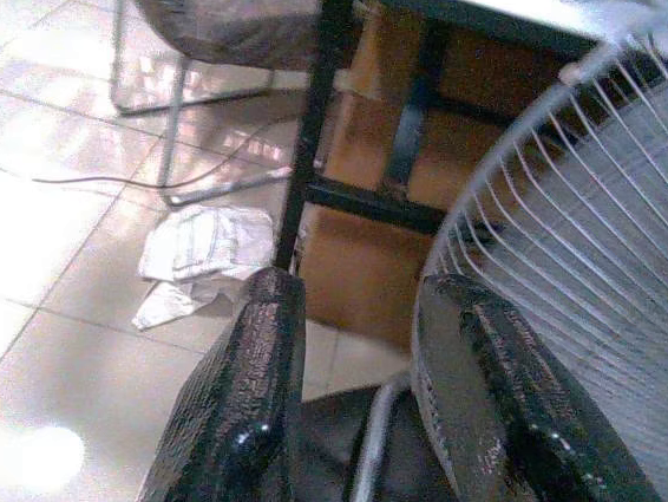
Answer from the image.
Range to pixel x=74, y=239? Tell me briefly.
Answer: From the viewpoint of this photo, pixel x=74, y=239 is 0.947 m away.
Range to pixel x=109, y=171? Tell me briefly.
Answer: From the viewpoint of this photo, pixel x=109, y=171 is 1.067 m away.
Range to pixel x=496, y=482? Tell me briefly.
Answer: From the viewpoint of this photo, pixel x=496, y=482 is 0.066 m away.
Range to pixel x=365, y=328? Tell me briefly.
Answer: From the viewpoint of this photo, pixel x=365, y=328 is 0.887 m away.
Range to pixel x=279, y=450? Tell me briefly.
Answer: From the viewpoint of this photo, pixel x=279, y=450 is 0.061 m away.
Range to pixel x=214, y=293? Tell me briefly.
Answer: From the viewpoint of this photo, pixel x=214, y=293 is 0.916 m away.
Compute the depth of pixel x=257, y=401 in camera coordinates. Tell me briefly.
Answer: Measured from the camera, pixel x=257, y=401 is 0.061 m away.
If you measured straight from pixel x=496, y=482 to pixel x=257, y=401 with a ruler, what would you get? Tell me briefly.
Answer: In the real scene, pixel x=496, y=482 and pixel x=257, y=401 are separated by 0.035 m, point to point.
